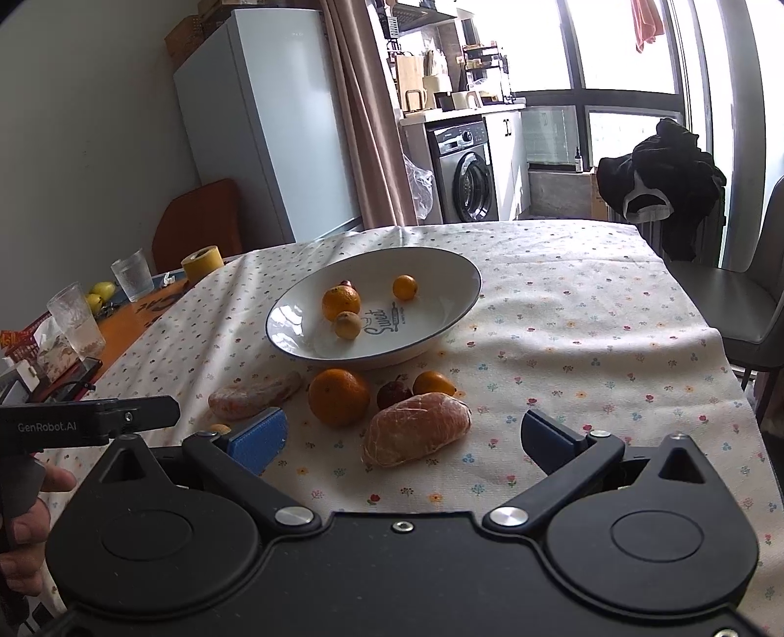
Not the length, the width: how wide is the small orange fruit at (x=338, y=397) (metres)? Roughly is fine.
0.04 m.

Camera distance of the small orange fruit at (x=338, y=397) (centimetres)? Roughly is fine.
24 cm.

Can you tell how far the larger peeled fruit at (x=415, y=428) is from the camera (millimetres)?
219 mm.

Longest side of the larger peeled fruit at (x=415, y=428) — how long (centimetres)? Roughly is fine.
7 cm.

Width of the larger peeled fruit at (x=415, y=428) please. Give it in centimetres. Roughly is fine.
4 cm.

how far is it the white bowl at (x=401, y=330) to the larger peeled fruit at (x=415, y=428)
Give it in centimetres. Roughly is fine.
13 cm.

